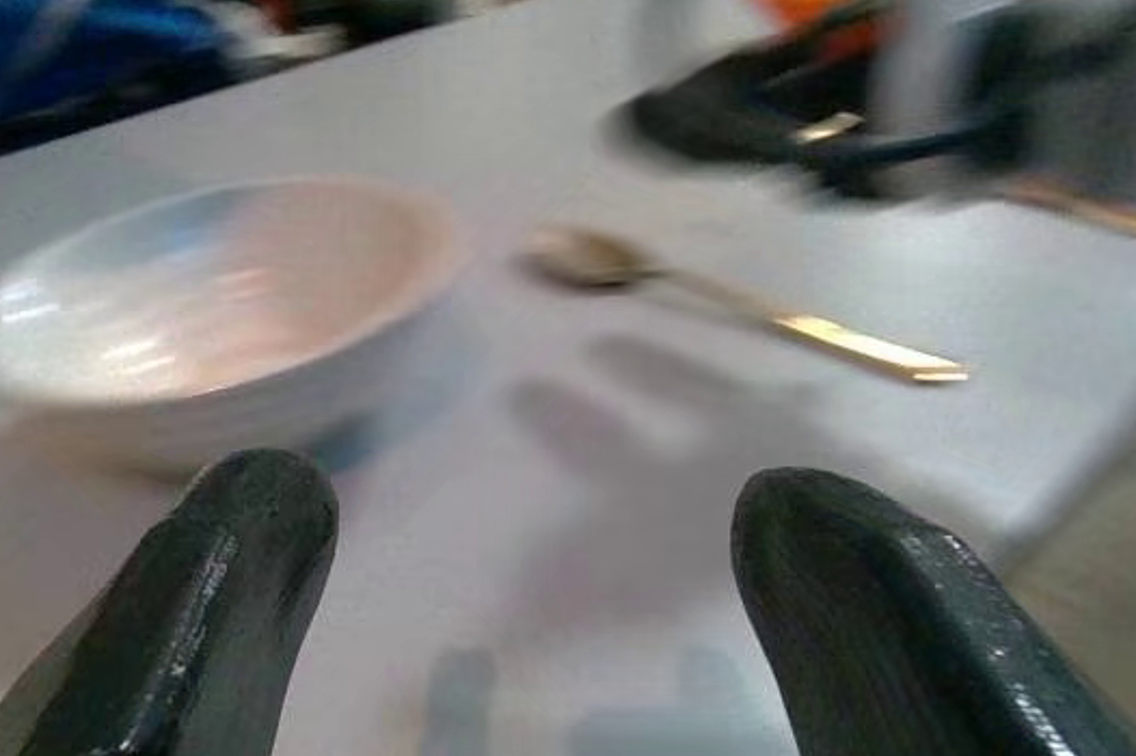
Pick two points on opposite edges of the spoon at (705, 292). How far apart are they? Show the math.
True size ≈ 18.7 cm
Edge pixels: (539, 246), (965, 365)
Size in pixels = √((965 - 539)² + (365 - 246)²) = 442 px
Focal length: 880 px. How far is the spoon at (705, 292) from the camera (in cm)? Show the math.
Depth = focal length · true size / size in pixels = 880 · 18.7 / 442 = 37.2 cm
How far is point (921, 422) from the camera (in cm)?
28.7
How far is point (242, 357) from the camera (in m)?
0.338
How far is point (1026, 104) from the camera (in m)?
0.197
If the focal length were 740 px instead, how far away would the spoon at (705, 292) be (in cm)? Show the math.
Depth = focal length · true size / size in pixels = 740 · 18.7 / 442 = 31.3 cm
